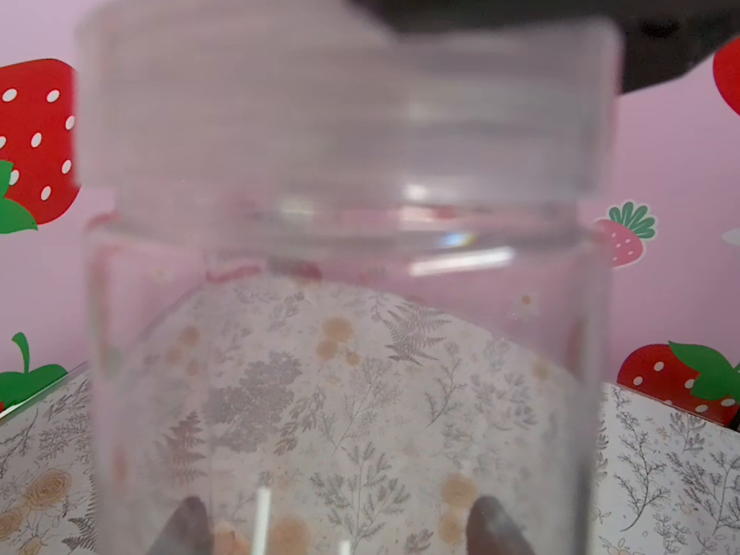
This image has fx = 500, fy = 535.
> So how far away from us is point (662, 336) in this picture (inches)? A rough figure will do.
25 inches
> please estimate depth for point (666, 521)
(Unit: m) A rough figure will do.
0.50 meters
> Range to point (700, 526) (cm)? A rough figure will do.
50 centimeters
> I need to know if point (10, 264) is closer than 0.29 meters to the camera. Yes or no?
no
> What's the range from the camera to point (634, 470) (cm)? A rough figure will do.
54 centimeters
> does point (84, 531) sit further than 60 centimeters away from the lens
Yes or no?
no
